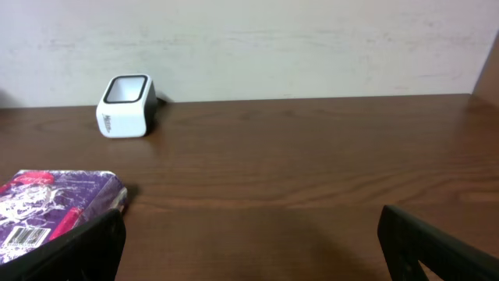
To close the sideways distance to the barcode at (x=26, y=237), should the arm shift left or right as seen by the wrist camera? left
If the gripper pulled the barcode at (x=26, y=237) sideways toward itself, which way would the barcode at (x=26, y=237) slide, left or right, from the camera's view? right
A person stands in front of the camera, facing it. Which of their hands, right or left, is farther from the purple packet at (x=52, y=200)? left
To grab the purple packet at (x=52, y=200), should the gripper head left or right in the camera's view? left
